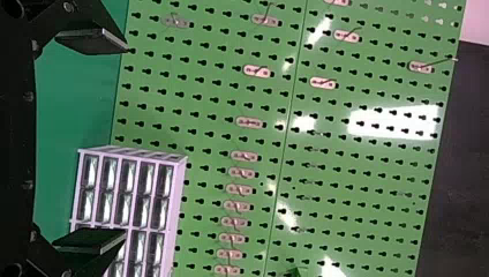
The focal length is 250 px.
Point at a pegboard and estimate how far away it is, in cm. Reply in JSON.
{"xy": [344, 144], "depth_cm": 75.6}
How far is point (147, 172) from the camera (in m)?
0.577
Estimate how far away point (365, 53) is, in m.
0.746
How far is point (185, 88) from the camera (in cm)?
70.9
